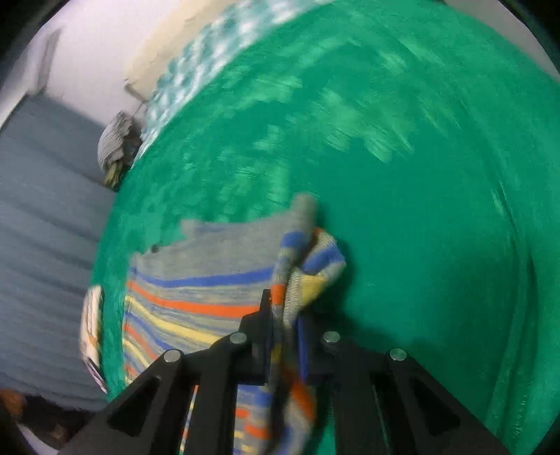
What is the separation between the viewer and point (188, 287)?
22.5cm

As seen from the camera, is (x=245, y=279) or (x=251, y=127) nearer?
(x=245, y=279)

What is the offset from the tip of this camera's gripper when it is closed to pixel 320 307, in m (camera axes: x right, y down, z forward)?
(0.025, 0.009, 0.008)

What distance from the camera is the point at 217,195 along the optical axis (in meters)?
0.261

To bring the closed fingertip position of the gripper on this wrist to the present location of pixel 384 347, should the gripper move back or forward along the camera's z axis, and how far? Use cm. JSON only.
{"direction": "back", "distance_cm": 2.5}

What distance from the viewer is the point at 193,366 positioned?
6.6 cm

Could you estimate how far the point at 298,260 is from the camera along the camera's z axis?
128mm

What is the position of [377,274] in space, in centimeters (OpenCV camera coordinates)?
(5.9, 2.1, 12.0)

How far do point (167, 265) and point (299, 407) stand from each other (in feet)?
0.811

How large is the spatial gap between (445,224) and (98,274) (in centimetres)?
122.2

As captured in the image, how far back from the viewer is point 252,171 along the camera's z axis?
23.0cm

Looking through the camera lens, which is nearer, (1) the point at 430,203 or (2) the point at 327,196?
(1) the point at 430,203

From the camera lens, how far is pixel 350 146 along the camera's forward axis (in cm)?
16.0

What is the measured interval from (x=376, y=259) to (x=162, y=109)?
1.370 meters

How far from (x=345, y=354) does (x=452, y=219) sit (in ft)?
0.323

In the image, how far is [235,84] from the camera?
0.401 m

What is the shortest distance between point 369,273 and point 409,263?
2.6 cm

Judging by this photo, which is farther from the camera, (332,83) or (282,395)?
(332,83)

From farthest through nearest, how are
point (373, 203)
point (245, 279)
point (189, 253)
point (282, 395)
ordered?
point (189, 253)
point (245, 279)
point (373, 203)
point (282, 395)

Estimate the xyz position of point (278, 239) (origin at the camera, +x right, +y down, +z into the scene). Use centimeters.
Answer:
(-0.1, 0.1, 16.7)

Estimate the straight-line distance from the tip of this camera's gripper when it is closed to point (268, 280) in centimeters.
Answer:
3.4

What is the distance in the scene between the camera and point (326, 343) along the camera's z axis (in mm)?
75

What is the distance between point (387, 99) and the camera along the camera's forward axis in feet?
0.478

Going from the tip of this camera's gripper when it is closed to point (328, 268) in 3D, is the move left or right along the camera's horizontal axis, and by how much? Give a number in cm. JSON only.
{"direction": "right", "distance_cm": 2.7}

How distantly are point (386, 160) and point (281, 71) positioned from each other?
27.9 cm

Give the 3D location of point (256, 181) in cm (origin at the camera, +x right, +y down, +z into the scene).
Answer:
(-2.5, -6.0, 22.1)

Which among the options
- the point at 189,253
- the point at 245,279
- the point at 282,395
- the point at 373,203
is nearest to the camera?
the point at 282,395
